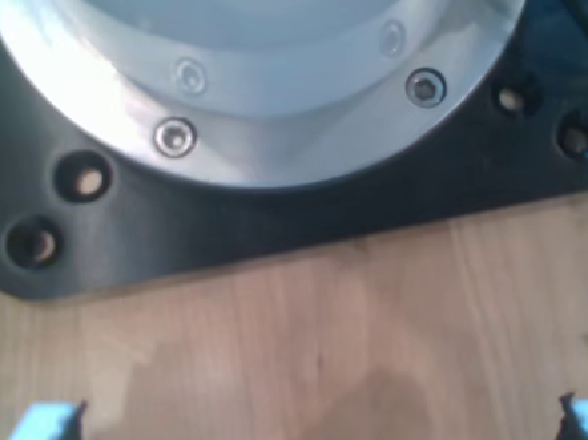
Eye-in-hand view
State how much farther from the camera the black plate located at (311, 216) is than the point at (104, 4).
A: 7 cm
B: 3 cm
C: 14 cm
A: 7 cm
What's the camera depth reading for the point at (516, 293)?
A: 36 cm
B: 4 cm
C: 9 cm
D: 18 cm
D: 18 cm
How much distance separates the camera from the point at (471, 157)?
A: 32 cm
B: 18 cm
B: 18 cm
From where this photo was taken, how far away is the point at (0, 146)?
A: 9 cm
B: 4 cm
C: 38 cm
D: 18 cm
D: 18 cm
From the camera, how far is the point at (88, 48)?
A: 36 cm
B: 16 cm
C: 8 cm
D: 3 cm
B: 16 cm
